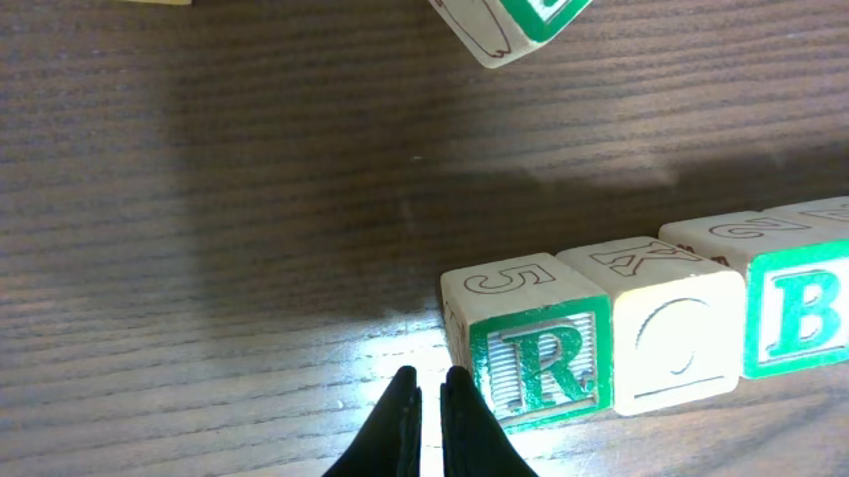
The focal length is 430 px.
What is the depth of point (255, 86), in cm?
9.4
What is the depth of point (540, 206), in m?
0.11
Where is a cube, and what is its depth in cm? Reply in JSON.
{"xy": [677, 293], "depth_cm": 8.7}
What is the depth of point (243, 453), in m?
0.12
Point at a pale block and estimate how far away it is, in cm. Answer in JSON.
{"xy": [824, 212], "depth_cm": 11.0}
